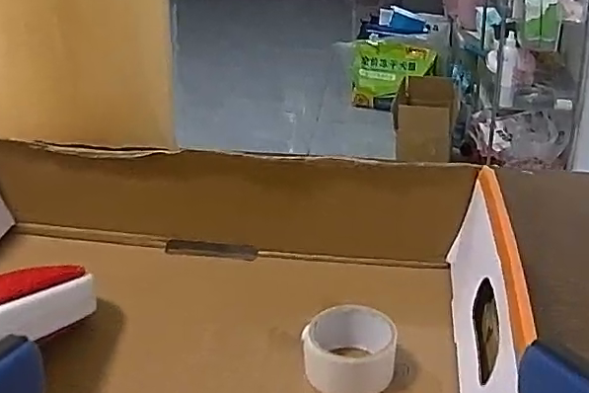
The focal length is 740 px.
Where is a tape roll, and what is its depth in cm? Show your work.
Pixel: (355, 364)
Opposite edges: (303, 353), (395, 353)
Apparent span = 395 - 303 = 92 px
Physical span ~ 4.2 cm
Depth = focal length * physical span / apparent span = 740 * 4.2 / 92 = 33.8 cm
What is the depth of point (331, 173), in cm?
42.3
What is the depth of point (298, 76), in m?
3.209
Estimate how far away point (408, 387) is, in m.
0.341
